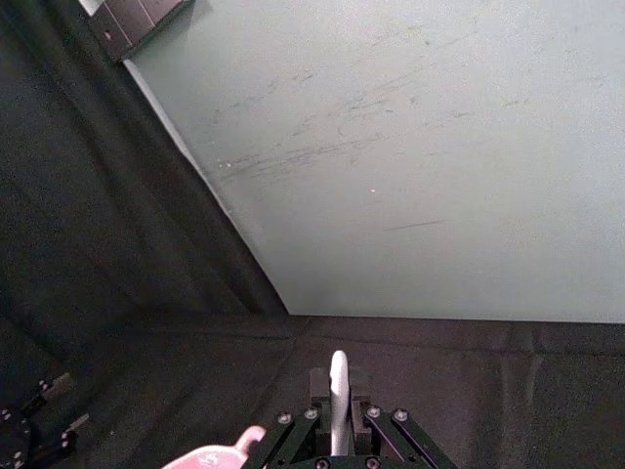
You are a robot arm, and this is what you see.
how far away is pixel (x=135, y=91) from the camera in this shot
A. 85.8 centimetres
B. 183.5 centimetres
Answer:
A
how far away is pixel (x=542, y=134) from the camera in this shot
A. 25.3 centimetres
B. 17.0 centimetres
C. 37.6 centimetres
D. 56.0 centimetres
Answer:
D
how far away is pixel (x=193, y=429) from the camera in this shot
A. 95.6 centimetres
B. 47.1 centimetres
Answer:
B
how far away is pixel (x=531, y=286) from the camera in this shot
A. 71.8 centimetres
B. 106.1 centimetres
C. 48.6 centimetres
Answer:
A
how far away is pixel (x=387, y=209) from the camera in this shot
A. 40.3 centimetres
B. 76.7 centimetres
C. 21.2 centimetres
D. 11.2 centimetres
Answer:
B
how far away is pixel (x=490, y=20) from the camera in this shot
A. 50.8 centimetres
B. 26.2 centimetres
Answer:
A
